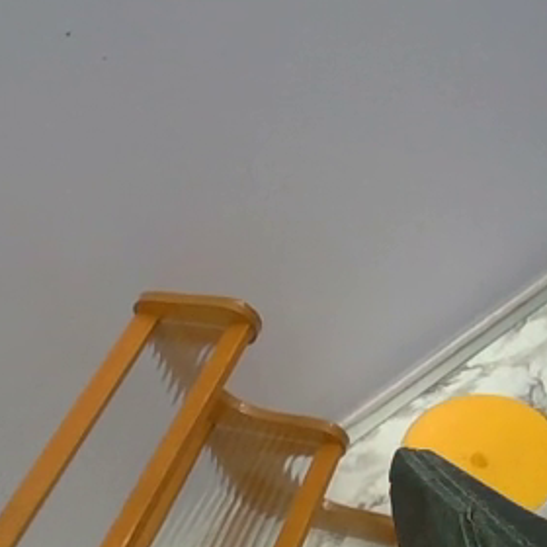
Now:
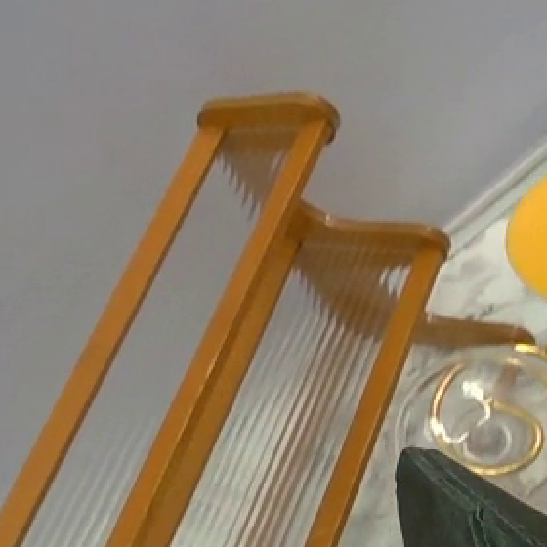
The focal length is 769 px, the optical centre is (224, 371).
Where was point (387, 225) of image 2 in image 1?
[295, 418]
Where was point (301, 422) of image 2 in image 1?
out of view
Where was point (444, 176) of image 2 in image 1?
[347, 375]
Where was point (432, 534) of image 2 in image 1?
on the gripper
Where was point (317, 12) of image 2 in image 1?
[248, 229]
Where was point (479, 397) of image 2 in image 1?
out of view
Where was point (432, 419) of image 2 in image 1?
out of view
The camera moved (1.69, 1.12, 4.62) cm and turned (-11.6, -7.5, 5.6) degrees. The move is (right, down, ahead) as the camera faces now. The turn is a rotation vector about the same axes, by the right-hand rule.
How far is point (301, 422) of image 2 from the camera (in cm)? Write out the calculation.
Match in image 1: out of view, so can't triangulate
Estimated depth ≈ 73.6 cm
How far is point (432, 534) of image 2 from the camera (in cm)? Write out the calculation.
Match in image 1: it moves with the camera, so can't triangulate
Estimated depth ≈ 12.8 cm
